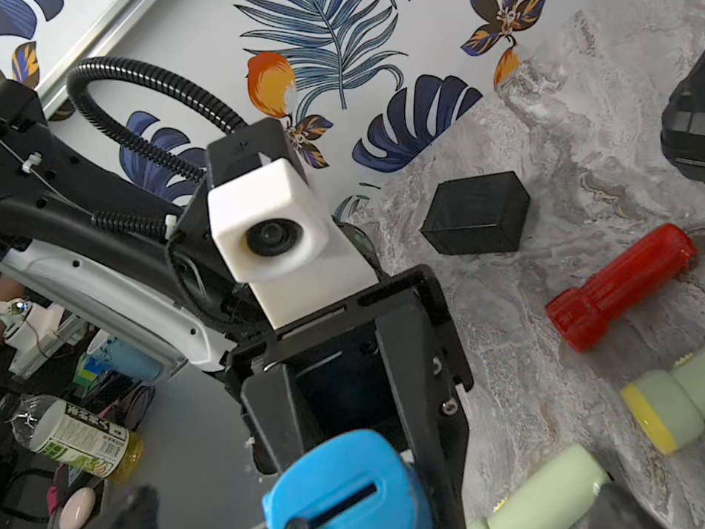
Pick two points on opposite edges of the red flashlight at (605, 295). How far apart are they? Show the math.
True span ≈ 12.2 cm
Opposite edges: (560, 332), (683, 233)
Span in the image = √((683 − 560)² + (332 − 233)²) = 158 px
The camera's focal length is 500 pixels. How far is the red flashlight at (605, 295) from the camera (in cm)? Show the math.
Distance from the camera = focal length × true span ÷ span in the image = 500 × 12.2 ÷ 158 = 38.6 cm
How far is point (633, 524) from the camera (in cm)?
8.1
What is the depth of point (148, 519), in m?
0.094
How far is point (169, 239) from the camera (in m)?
0.334
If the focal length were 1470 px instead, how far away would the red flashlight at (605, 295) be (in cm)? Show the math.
Distance from the camera = focal length × true span ÷ span in the image = 1470 × 12.2 ÷ 158 = 113.5 cm
